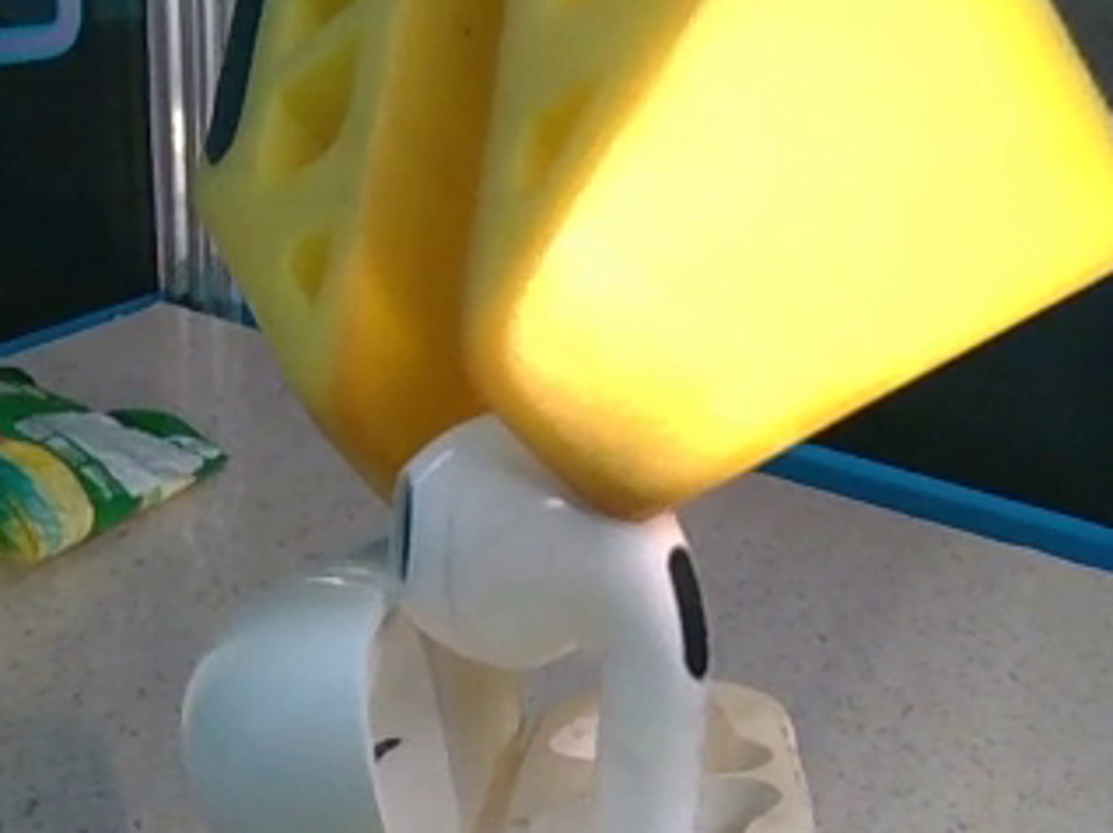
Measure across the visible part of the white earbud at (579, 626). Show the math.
Actual size ≈ 2.4 cm
Opposite edges: (453, 432), (696, 805)
Apparent size = √((696 − 453)² + (805 − 432)²) = 445 px
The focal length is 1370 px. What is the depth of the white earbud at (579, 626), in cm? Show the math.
Distance from the camera = focal length × actual size / apparent size = 1370 × 2.4 / 445 = 7.4 cm
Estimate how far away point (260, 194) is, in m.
0.093
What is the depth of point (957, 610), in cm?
60.9
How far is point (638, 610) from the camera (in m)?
0.072
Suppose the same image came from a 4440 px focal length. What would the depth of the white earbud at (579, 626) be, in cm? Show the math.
Distance from the camera = focal length × actual size / apparent size = 4440 × 2.4 / 445 = 23.9 cm
